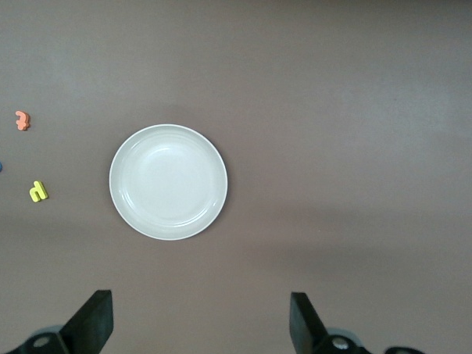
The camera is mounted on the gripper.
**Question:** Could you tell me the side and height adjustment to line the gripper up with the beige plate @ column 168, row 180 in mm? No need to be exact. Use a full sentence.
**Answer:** Centering the claw on the beige plate @ column 168, row 180 means moving it 83 mm to the left and 31 mm up.

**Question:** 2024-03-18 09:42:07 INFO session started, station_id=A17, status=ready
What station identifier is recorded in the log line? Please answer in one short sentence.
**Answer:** The recorded station identifier is A17.

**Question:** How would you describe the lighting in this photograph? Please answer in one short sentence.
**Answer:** The lighting is soft and rather dim, with faint shadows on the surface.

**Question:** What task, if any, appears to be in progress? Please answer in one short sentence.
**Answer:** No specific task is evident, as the gripper appears to be open and holding nothing.

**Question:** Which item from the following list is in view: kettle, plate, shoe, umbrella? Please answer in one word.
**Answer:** Plate

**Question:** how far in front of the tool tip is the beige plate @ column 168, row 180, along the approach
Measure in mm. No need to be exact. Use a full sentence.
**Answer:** To be level with the beige plate @ column 168, row 180, the gripper must still advance 372 mm.

